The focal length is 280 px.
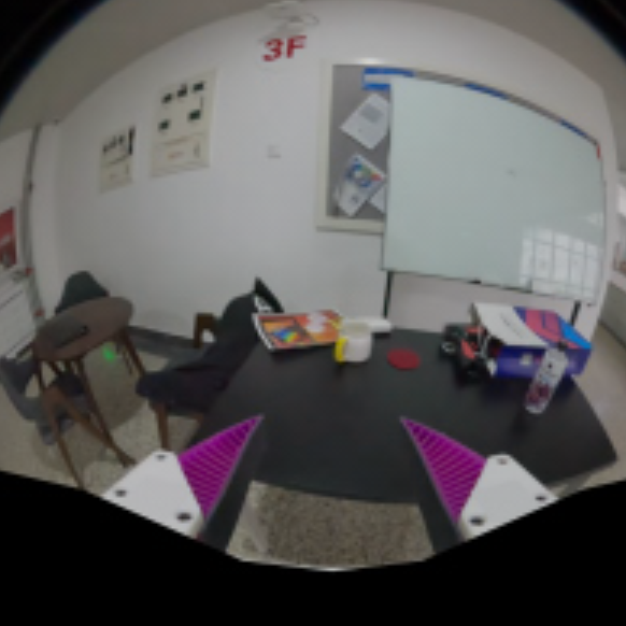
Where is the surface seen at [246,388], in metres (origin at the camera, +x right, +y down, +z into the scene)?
(-0.151, 0.170, 0.610)

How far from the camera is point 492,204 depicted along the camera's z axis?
92.1 centimetres

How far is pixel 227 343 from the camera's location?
96.5cm

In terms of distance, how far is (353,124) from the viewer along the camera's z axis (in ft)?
4.090

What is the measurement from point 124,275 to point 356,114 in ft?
7.059

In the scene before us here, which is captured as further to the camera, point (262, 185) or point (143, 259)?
point (143, 259)

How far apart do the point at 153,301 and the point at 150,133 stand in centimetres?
134.6

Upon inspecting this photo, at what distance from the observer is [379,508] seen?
102.4 cm

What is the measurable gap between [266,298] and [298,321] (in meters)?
0.263

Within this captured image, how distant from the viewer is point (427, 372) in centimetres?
67.1

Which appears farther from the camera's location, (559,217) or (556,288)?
(556,288)

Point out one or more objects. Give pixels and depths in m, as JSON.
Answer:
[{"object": "colourful flat box", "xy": [301, 330], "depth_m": 0.863}, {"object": "dark table", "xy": [343, 408], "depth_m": 0.560}, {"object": "small yellowish container", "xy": [359, 340], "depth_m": 0.678}, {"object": "whiteboard", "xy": [488, 182], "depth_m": 0.896}]

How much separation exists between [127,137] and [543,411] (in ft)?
9.327

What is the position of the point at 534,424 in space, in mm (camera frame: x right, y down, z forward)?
(502, 258, 457)

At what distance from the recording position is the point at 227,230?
1666 millimetres

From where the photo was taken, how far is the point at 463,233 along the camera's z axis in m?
0.989

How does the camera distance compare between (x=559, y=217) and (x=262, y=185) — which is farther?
(x=262, y=185)

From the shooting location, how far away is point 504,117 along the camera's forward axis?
0.776 m
